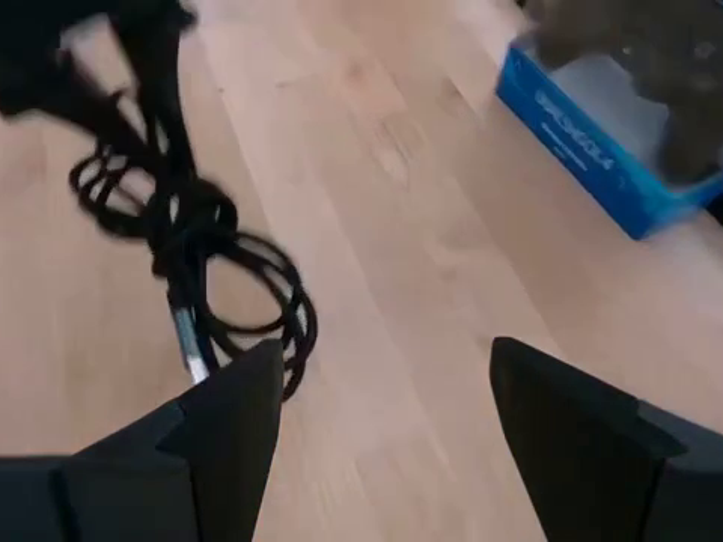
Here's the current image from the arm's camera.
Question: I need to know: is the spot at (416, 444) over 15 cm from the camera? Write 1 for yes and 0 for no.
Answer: 1

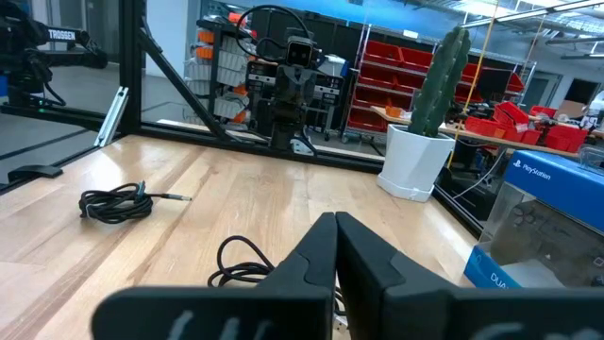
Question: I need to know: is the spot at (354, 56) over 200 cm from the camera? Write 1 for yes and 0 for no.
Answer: 1

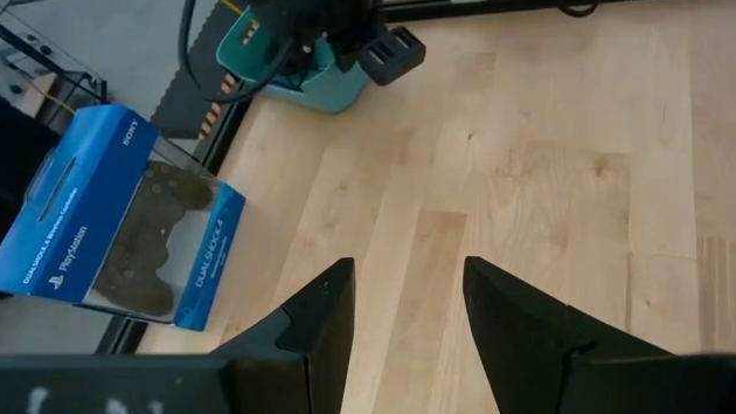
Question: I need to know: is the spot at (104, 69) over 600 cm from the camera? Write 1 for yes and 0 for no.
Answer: 0

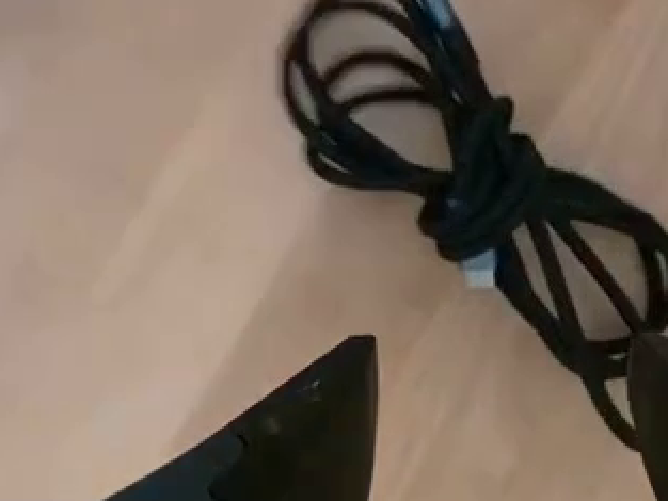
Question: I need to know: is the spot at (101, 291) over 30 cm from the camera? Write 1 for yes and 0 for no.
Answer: 0

